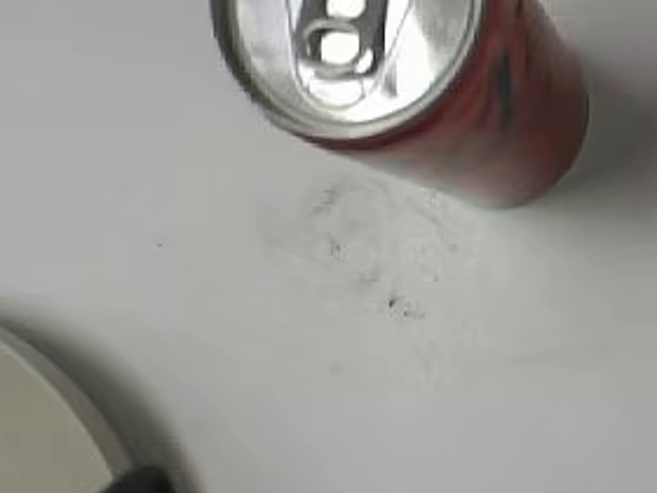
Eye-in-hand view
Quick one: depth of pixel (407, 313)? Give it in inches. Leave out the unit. 13.9
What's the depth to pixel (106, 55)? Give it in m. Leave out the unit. 0.393
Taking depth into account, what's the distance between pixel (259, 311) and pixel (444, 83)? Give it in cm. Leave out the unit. 17.5
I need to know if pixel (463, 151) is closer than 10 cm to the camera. No
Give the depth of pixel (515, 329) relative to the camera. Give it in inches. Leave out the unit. 13.5
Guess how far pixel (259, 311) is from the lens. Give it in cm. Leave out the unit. 37.2
